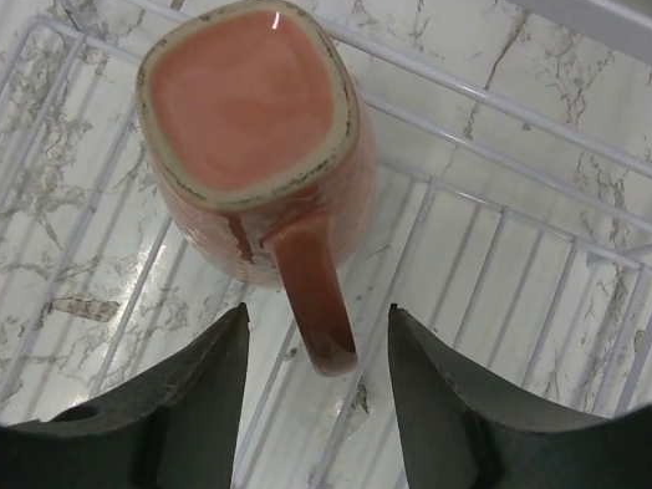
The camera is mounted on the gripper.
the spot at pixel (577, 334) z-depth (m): 0.212
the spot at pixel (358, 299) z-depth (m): 0.205
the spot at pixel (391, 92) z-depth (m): 0.210
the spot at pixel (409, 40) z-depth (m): 0.212
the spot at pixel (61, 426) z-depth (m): 0.065
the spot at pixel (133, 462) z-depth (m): 0.059
